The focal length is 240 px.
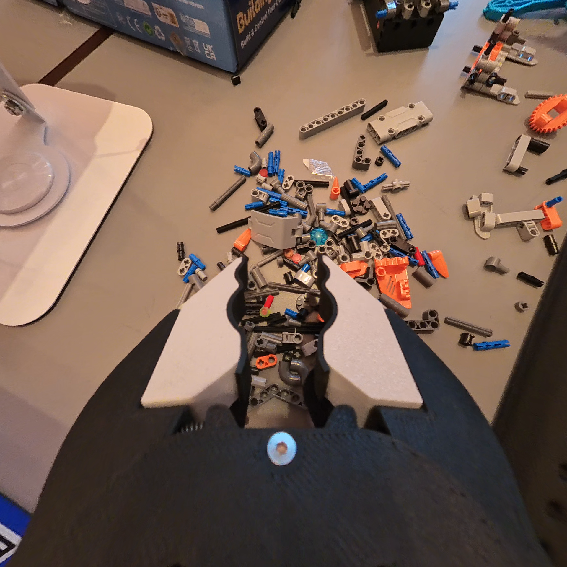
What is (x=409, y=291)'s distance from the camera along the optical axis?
183 mm

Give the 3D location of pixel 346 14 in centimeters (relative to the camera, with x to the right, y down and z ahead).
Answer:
(7.1, -30.4, 26.9)

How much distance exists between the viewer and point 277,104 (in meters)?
0.24

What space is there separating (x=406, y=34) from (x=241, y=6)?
0.16 meters

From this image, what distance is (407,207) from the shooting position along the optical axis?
0.677 ft

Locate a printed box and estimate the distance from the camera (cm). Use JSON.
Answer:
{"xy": [172, 27], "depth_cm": 23.7}

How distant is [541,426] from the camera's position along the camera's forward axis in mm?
145

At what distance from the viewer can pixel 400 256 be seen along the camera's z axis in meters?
0.19

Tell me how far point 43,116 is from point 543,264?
0.48m

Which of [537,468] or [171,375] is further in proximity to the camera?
[537,468]

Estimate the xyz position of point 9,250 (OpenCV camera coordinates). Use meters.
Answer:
(-0.233, -0.028, 0.202)

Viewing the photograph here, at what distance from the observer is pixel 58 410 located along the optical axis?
0.17 meters

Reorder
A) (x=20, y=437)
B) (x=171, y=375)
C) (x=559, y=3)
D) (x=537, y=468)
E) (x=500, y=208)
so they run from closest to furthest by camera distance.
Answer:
1. (x=171, y=375)
2. (x=537, y=468)
3. (x=20, y=437)
4. (x=500, y=208)
5. (x=559, y=3)

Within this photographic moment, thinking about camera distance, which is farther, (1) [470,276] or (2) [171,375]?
(1) [470,276]

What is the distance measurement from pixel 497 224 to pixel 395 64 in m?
0.20

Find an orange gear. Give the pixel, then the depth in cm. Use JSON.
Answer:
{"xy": [549, 118], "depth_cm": 20.7}

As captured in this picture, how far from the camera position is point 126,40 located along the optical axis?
269mm

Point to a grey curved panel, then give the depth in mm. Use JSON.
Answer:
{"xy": [274, 229], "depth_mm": 181}

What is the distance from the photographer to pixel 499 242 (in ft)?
0.64

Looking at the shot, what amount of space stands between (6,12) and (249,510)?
0.55 metres
